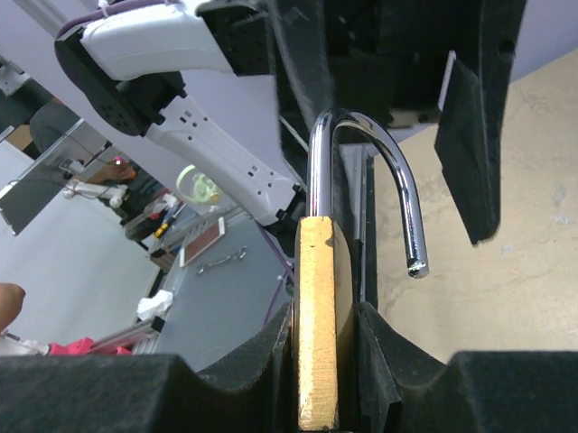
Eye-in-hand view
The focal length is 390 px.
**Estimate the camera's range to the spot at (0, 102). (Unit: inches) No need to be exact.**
~43 in

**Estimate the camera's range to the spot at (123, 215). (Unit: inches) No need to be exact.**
~70 in

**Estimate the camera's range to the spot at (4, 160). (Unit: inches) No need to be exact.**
~103 in

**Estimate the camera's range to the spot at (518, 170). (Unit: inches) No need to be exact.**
~20 in

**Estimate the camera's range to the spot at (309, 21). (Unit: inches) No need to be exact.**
~6 in

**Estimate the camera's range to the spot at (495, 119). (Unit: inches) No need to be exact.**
~6 in

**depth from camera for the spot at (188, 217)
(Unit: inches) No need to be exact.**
~54 in

